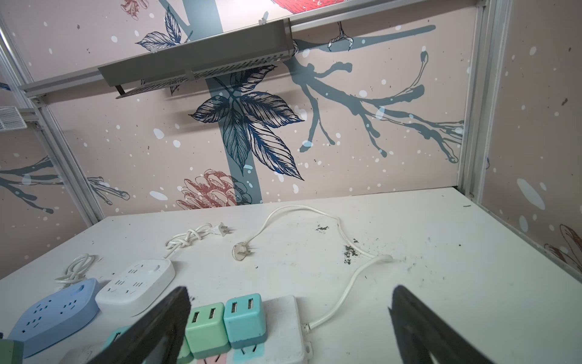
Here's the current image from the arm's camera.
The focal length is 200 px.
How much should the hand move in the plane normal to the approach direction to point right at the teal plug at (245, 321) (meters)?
left 0.046 meters and down 0.138 meters
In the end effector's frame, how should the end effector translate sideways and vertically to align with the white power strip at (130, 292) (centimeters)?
left 26.2 centimeters and down 22.3 centimeters
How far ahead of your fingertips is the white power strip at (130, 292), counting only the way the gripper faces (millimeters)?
164 millimeters
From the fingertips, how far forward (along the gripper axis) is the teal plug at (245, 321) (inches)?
2.7 inches
